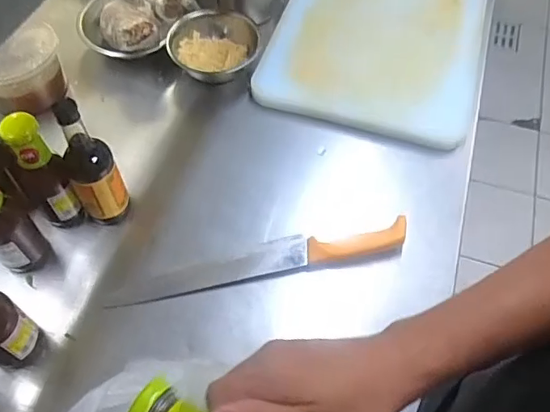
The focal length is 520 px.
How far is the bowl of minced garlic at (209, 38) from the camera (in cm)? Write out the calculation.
Edge pixels: (165, 46), (262, 46)
Real size across the line of sight ≈ 16.2 cm
Apparent size = 262 − 165 = 97 px
Depth = focal length × real size ÷ apparent size = 520 × 16.2 ÷ 97 = 86.8 cm
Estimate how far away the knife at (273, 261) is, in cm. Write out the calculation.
Edge pixels: (115, 291), (407, 231)
Real size across the line of sight ≈ 38.8 cm
Apparent size = √((407 − 115)² + (291 − 231)²) = 298 px
Depth = focal length × real size ÷ apparent size = 520 × 38.8 ÷ 298 = 67.7 cm
